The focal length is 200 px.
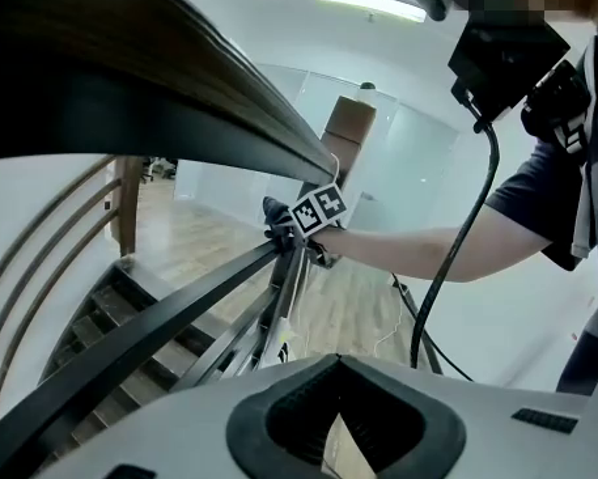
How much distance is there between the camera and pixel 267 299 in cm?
58.3

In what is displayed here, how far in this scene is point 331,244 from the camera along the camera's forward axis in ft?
1.20

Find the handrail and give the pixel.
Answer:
(114,71)

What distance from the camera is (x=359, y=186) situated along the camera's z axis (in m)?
2.46

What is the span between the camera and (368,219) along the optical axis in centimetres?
250.8

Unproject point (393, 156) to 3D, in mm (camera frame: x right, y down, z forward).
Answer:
(1151, -1090, 2254)

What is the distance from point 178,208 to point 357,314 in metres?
2.70

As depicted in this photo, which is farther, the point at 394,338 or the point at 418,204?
the point at 418,204

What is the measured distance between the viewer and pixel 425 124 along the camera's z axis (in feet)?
6.66

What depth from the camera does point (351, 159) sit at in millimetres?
691

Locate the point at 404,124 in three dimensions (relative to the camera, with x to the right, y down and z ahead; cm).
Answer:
(127.0, -150.1, 212.4)

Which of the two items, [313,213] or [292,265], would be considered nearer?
[313,213]

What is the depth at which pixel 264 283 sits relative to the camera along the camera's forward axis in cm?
171.8

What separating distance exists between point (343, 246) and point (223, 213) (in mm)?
3013

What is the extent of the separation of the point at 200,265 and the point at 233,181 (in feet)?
5.65

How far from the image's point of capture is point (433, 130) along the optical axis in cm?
200.9

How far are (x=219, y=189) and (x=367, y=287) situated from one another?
2.62 m

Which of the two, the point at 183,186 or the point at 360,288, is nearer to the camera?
the point at 360,288
